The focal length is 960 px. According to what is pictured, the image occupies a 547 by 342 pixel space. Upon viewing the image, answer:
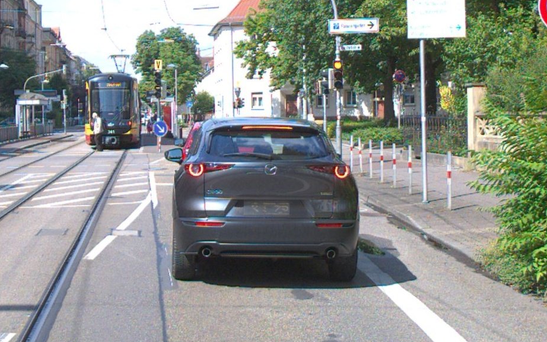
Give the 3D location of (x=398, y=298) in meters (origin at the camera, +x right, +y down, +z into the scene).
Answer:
(1.09, 1.07, 8.53)

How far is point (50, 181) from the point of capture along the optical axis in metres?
23.2

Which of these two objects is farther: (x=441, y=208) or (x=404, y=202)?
(x=404, y=202)

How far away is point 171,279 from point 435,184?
39.7 ft

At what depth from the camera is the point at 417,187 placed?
1976 cm

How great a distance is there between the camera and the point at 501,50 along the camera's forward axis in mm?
23598

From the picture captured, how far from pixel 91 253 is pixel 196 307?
9.97 ft

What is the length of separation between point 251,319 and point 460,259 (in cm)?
394

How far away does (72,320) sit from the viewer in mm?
7355

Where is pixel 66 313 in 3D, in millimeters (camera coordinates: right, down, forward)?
(-1621, 1058, 7485)

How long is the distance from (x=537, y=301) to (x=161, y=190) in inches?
501

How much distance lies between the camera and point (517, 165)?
30.4 feet

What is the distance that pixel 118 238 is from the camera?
12231 mm

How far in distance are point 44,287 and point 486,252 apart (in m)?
4.97

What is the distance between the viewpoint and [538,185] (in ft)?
31.7

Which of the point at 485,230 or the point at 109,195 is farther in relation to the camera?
the point at 109,195

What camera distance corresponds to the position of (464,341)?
696cm

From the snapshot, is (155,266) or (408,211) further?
(408,211)

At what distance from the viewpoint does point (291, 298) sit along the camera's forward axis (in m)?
8.45

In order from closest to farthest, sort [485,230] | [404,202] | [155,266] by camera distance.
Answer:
[155,266] < [485,230] < [404,202]

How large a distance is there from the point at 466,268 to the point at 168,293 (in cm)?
371

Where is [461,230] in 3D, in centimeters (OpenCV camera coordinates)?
(263, 79, 1367)

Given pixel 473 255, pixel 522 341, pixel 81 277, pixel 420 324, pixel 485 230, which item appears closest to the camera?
pixel 522 341
